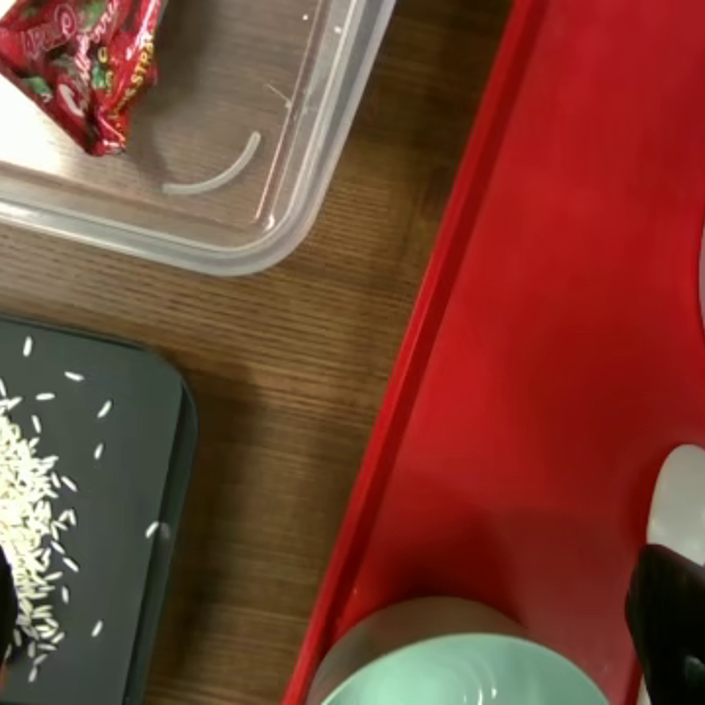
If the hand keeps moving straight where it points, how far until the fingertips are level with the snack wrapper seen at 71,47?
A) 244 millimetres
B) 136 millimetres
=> B)
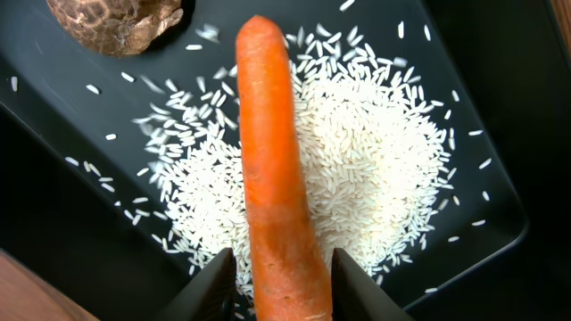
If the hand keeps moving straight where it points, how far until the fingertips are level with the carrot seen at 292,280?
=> 14 millimetres
